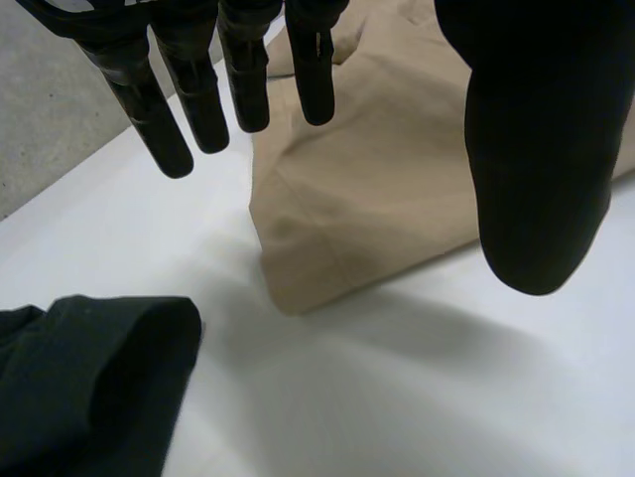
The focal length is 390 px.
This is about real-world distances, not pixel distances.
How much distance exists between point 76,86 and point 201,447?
1.851 feet

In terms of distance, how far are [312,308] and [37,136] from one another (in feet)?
1.756

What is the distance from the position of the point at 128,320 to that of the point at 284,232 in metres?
0.087

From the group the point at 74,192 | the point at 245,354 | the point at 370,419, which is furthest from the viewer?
the point at 74,192

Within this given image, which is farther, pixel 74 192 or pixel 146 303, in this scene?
pixel 74 192

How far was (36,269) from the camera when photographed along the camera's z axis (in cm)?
34.8

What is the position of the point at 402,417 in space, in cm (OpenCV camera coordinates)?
(2.8, 5.9, 13.0)

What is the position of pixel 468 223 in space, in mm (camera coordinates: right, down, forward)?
(66, -8, 169)

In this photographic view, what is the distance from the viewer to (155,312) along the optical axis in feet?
0.551

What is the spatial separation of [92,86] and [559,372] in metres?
0.638

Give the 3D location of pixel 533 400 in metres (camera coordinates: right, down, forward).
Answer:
(0.066, 0.049, 0.119)

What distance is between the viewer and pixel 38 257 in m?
0.365

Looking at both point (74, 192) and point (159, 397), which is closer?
point (159, 397)

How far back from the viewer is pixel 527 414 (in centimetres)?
11.7

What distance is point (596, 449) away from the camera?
10.5cm

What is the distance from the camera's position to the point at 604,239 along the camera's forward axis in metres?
0.146

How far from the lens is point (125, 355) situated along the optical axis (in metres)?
0.155

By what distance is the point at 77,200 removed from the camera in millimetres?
439

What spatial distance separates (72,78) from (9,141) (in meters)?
0.118

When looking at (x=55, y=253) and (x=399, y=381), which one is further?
(x=55, y=253)

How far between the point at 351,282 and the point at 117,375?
0.335ft

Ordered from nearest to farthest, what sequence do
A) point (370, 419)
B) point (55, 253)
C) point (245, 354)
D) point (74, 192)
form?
1. point (370, 419)
2. point (245, 354)
3. point (55, 253)
4. point (74, 192)

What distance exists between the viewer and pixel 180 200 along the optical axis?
0.320 meters
